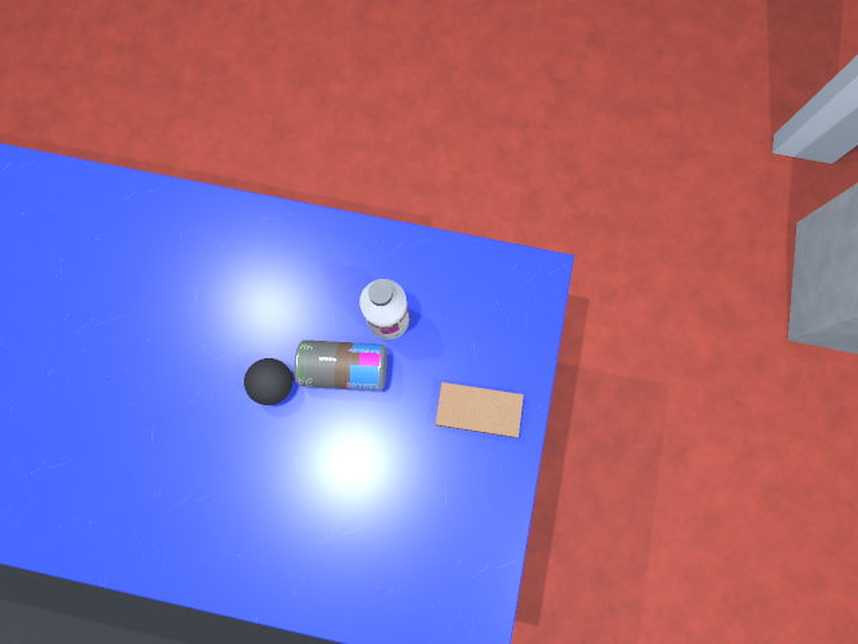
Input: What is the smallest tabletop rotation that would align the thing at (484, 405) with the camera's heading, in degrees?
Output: about 80°
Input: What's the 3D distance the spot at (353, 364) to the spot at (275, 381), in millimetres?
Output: about 109 mm
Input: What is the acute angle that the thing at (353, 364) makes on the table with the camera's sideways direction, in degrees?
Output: about 3°
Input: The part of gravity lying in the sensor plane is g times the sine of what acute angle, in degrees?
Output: about 13°
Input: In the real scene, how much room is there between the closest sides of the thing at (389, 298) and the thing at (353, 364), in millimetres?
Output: about 14 mm
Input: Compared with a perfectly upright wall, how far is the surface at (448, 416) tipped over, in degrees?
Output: about 90°
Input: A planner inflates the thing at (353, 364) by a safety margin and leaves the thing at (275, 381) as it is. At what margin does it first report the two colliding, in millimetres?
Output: about 7 mm
